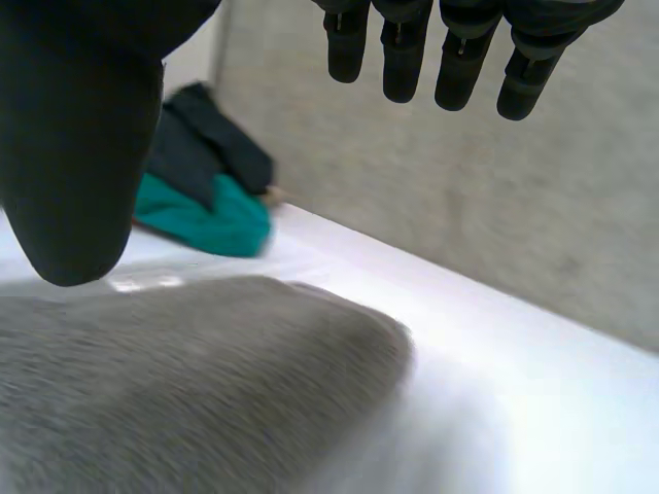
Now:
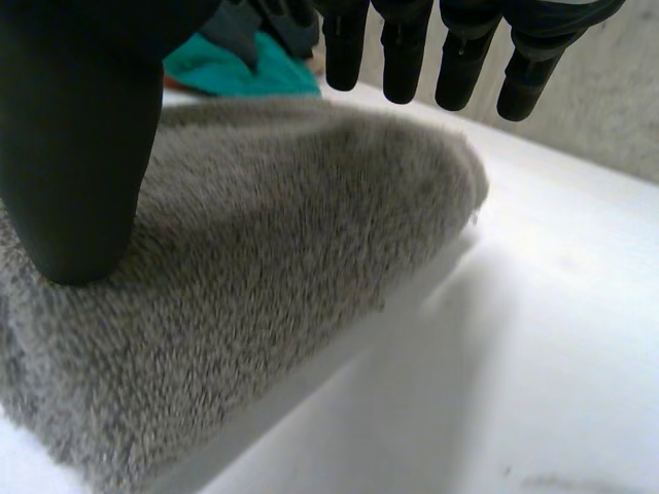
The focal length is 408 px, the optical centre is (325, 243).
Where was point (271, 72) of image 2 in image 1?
[227, 212]
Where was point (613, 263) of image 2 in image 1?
[513, 409]
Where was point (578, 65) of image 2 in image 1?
[493, 214]
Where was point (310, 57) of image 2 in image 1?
[266, 193]
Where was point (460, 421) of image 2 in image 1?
out of view
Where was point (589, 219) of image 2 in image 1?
[500, 360]
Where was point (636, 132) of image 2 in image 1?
[546, 272]
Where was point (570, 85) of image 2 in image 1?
[490, 230]
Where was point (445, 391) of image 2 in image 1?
out of view
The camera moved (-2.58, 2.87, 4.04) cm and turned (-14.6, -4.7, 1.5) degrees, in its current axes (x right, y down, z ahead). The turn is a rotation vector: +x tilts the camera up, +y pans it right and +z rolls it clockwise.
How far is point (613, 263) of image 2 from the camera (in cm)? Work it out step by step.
In image 1: (513, 409)
Lens distortion: small
With the camera's turn undone = (513, 409) rotated by (14.6, 4.7, -1.5) degrees = (544, 296)
Disparity in x = 544 - 613 = -69 px
Pixels from centre = 544 - 325 = 219 px
Depth = (focal length · move right - pixels from centre · move ahead) / disparity = (408 · (-2.58) - 219 · 4.04) / (-69) = (-1052.64 - 884.76) / (-69) = -1937.4 / (-69) = 28.1 cm
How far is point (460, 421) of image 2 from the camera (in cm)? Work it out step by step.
In image 1: out of view, so can't triangulate
Depth by eye ≈ 14.6 cm
